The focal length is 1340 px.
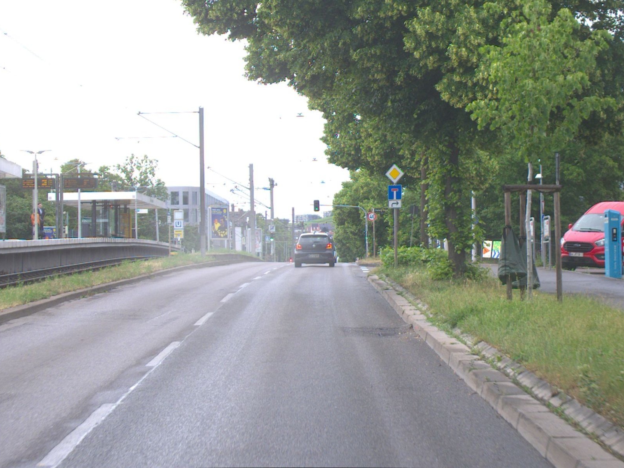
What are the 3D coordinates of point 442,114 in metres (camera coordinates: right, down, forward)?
(2.81, -2.56, 28.72)

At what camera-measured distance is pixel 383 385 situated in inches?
504

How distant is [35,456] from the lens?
29.1 feet

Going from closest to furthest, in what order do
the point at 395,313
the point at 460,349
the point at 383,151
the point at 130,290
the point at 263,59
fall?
the point at 460,349 → the point at 395,313 → the point at 130,290 → the point at 263,59 → the point at 383,151

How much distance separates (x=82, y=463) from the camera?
342 inches

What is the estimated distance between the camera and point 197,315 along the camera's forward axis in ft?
73.3

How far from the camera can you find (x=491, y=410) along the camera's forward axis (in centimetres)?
1122

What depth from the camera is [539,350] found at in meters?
13.2

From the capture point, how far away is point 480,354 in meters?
14.4

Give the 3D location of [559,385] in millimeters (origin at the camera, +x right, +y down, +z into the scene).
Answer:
(2027, 1231, 10985)

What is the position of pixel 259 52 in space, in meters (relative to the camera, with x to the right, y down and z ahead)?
(-1.31, -4.48, 33.08)

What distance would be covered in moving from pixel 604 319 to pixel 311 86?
17.5 meters

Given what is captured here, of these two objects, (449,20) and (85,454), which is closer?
(85,454)

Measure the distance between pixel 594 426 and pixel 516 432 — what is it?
1.06m

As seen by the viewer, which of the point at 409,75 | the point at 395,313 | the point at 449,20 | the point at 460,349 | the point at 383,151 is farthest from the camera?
the point at 383,151

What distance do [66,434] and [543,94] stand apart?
11.0 meters

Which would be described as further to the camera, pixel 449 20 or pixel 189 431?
pixel 449 20

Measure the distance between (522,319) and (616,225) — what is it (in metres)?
19.1

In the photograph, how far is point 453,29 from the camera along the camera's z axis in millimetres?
25725

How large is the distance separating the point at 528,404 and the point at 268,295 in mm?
17897

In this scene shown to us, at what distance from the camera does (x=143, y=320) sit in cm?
2145

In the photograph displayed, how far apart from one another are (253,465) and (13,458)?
63.4 inches

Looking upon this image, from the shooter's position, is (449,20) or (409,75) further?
(409,75)
